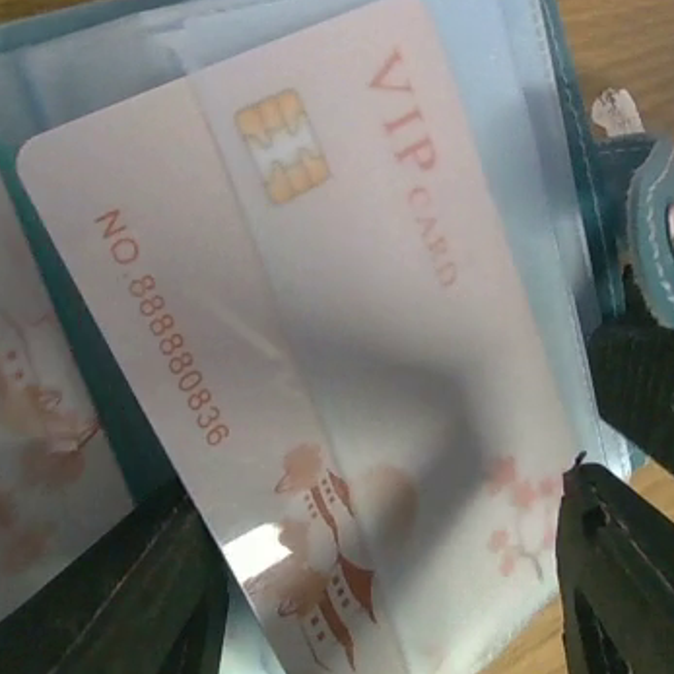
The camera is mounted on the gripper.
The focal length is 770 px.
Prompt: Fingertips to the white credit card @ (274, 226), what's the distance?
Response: 0.040 m

